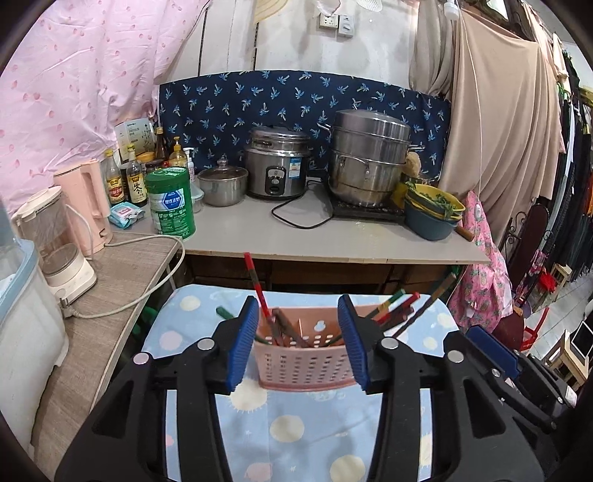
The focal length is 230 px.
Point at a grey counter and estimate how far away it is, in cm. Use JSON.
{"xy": [334, 237], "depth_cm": 66.5}
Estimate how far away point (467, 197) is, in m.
0.918
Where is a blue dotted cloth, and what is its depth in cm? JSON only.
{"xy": [297, 430], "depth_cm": 25.1}
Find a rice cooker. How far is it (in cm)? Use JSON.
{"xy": [278, 167], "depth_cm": 76.1}
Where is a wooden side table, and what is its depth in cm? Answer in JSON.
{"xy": [111, 297], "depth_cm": 34.1}
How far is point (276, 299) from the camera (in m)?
0.487
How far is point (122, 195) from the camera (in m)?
0.690
